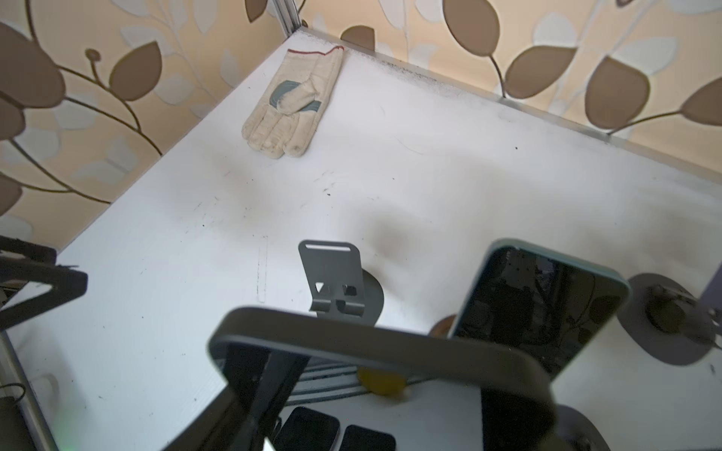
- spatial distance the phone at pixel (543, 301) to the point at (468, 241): 185 millimetres
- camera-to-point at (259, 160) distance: 437 millimetres
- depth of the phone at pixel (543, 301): 149 millimetres
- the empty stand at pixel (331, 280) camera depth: 262 millimetres
